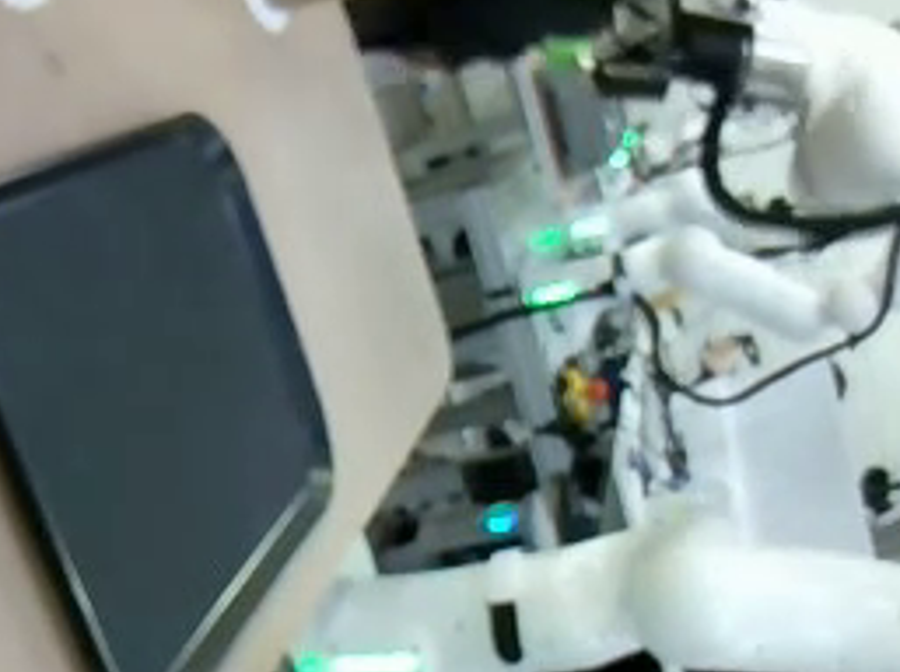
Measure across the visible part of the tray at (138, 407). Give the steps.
True span ≈ 26.4 cm
Edge pixels: (63, 154), (234, 639)
Apparent span = √((234 - 63)² + (639 - 154)²) = 514 px
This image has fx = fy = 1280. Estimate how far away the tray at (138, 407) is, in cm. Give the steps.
Depth = focal length · true span / apparent span = 1280 · 26.4 / 514 = 65.7 cm
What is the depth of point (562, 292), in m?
2.477
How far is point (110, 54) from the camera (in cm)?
69.7
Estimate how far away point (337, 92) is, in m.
1.074
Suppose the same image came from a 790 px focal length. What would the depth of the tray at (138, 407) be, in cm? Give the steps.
Depth = focal length · true span / apparent span = 790 · 26.4 / 514 = 40.6 cm
